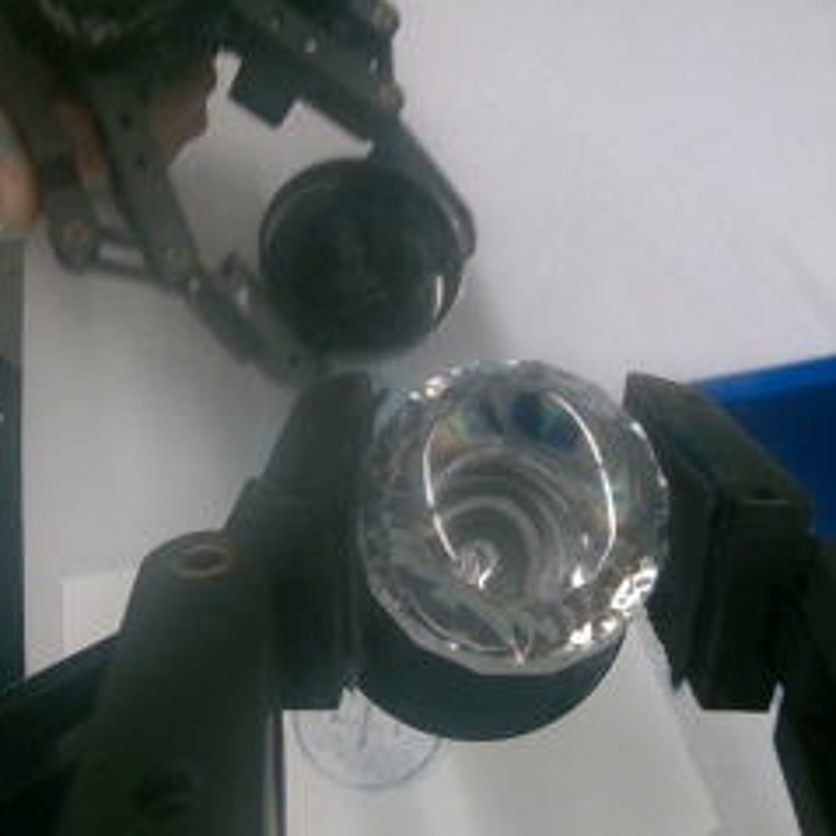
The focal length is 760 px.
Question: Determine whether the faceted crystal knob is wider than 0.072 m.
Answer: No

